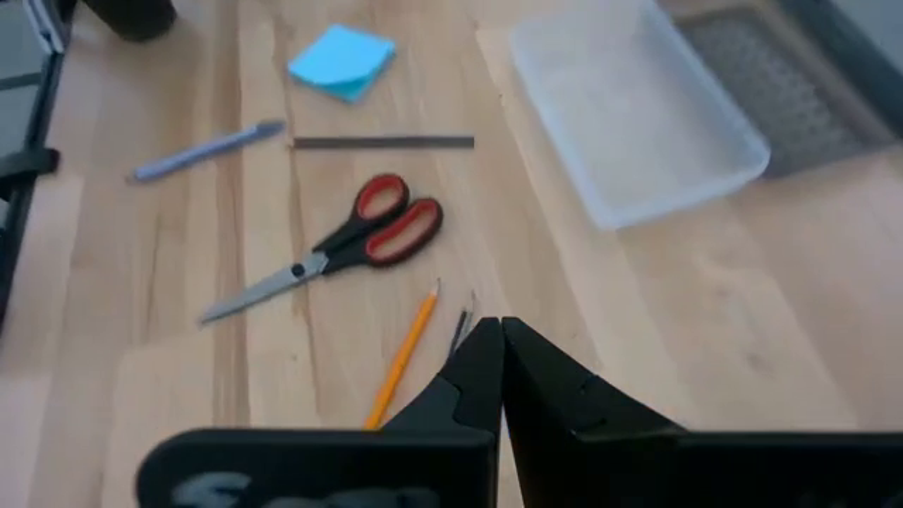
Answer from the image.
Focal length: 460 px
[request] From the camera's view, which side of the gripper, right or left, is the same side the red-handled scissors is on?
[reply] left
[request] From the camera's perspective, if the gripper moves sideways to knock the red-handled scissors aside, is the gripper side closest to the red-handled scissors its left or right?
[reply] left
